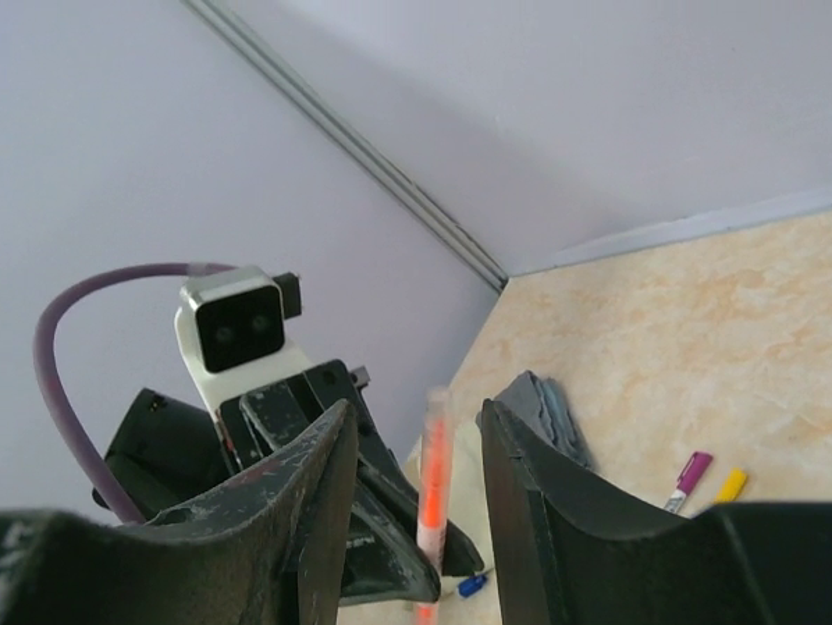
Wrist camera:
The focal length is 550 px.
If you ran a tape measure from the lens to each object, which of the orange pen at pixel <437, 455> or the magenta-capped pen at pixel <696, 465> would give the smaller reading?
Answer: the orange pen
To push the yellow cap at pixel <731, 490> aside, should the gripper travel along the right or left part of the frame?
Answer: right
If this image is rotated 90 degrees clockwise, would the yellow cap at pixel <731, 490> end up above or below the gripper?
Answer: below
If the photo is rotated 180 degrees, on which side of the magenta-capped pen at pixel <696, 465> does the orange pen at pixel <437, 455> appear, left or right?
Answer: right
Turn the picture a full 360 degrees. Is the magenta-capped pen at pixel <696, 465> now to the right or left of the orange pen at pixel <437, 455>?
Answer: right
